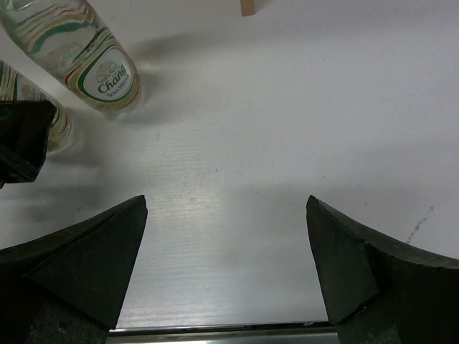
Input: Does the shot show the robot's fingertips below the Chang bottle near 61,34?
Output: Yes.
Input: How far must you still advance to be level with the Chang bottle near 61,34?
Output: Something like 0.128 metres.
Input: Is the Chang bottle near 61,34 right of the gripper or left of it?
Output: Left, that's it.
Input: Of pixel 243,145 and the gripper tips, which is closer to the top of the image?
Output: Pixel 243,145 is nearer the top of the image than the gripper tips.
